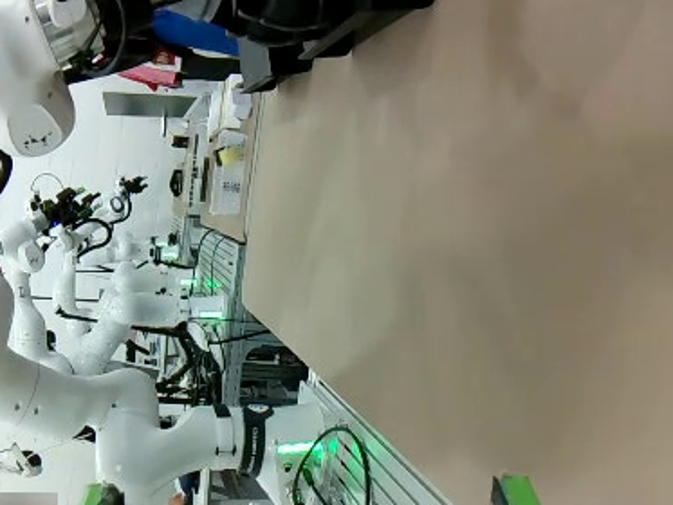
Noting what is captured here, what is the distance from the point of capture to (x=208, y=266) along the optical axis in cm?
264.9

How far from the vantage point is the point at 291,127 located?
1028mm

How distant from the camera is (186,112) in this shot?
302.7 centimetres

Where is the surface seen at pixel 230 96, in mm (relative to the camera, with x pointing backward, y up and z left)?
(-2423, 598, 396)

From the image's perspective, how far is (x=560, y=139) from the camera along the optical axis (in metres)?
0.391

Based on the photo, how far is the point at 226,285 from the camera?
7.491 feet

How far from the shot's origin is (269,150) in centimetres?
115.9

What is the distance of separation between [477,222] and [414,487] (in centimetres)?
44.3

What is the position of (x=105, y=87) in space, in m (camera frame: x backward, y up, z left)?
(-5.040, 1.388, 1.866)

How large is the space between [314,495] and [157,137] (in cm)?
463.8

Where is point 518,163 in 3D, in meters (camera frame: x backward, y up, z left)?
(-0.431, 0.062, -0.124)

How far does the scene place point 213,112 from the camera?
265.4cm

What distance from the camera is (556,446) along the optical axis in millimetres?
355

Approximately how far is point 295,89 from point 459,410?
2.309 ft

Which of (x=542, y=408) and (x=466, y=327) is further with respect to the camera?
(x=466, y=327)

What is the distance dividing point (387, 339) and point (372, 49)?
0.332m

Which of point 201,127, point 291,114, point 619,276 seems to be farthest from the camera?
point 201,127

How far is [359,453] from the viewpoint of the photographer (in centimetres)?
95.5

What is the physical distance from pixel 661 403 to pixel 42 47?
1.834ft

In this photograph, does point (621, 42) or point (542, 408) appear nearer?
point (621, 42)

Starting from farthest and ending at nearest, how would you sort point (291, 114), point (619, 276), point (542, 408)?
point (291, 114), point (542, 408), point (619, 276)

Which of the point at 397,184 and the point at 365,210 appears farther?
the point at 365,210

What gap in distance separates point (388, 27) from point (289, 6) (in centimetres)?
11.6
